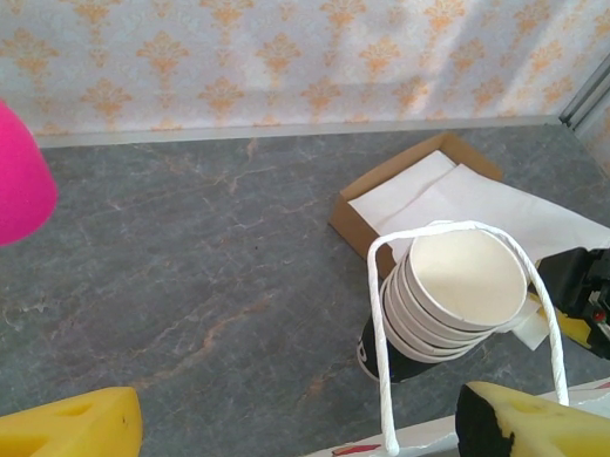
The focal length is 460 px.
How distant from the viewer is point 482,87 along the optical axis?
0.739m

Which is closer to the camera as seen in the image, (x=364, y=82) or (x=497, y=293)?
(x=497, y=293)

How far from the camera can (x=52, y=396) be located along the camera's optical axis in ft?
1.269

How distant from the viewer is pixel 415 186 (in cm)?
59.9

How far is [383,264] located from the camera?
51.4cm

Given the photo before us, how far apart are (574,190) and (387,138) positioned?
0.956ft

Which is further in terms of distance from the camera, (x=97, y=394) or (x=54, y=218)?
(x=54, y=218)

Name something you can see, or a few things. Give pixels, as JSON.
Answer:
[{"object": "rope handle", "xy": [384, 343]}]

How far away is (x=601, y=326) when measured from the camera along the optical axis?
375 mm

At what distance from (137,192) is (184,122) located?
5.65 inches

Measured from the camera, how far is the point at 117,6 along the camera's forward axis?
0.483 metres

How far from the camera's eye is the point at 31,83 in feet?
1.711

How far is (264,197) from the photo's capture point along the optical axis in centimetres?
56.9

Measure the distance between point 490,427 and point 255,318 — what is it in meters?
0.406

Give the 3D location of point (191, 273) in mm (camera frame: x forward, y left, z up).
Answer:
(485, 120, -48)

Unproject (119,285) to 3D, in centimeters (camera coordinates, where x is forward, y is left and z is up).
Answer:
(46.1, 18.9, -5.8)

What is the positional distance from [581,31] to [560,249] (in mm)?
382

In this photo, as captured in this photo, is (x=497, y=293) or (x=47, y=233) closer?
(x=497, y=293)
